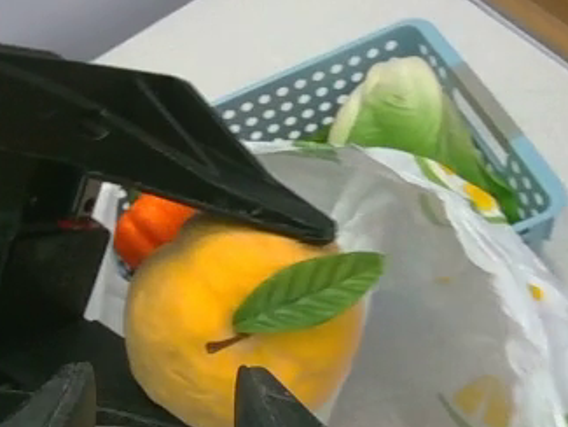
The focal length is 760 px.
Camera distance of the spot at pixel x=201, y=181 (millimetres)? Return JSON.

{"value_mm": 219}

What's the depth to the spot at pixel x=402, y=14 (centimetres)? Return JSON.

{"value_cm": 73.4}

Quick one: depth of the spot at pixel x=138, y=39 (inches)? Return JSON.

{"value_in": 31.3}

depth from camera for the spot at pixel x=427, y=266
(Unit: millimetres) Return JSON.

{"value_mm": 424}

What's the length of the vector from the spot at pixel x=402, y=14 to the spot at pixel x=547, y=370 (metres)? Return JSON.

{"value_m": 0.526}

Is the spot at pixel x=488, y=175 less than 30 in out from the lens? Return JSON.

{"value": true}

